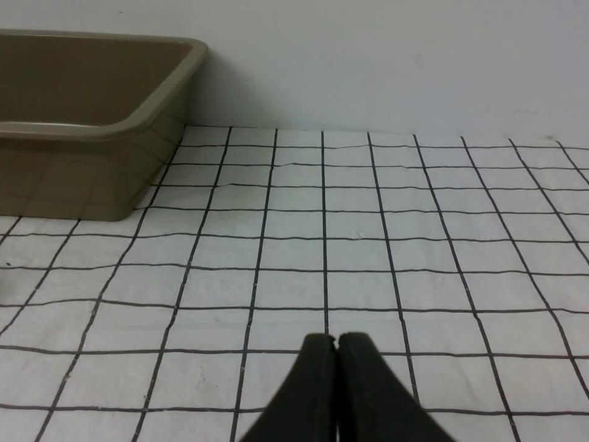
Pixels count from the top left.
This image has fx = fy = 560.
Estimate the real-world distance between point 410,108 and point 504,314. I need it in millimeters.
278mm

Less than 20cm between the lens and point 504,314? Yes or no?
no

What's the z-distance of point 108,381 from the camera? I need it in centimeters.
31.0cm

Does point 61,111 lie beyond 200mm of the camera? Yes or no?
yes

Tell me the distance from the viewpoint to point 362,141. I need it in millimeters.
574mm

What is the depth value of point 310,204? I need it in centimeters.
47.0cm

